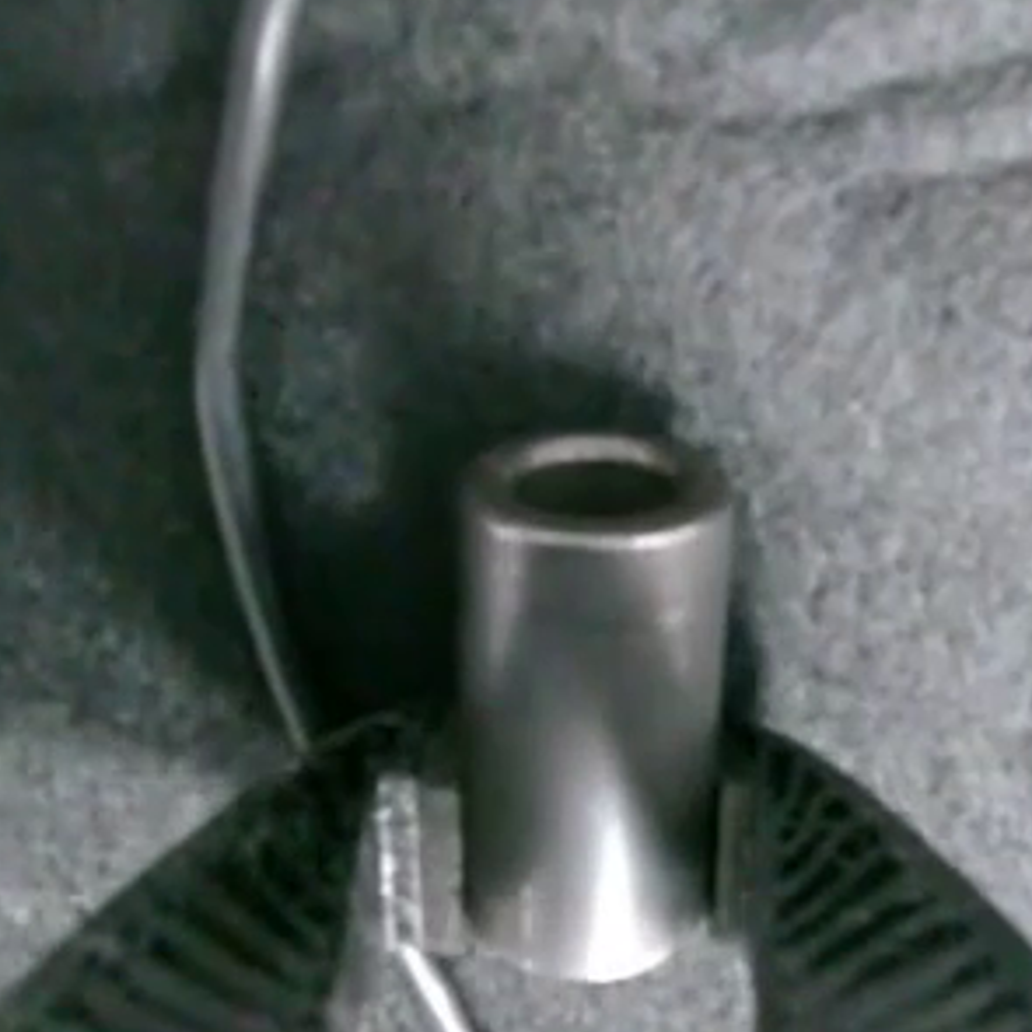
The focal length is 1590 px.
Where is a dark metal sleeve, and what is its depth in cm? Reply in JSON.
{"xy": [589, 680], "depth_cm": 11.9}
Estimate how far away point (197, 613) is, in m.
0.152
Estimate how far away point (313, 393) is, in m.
0.145
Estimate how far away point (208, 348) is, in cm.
14.1
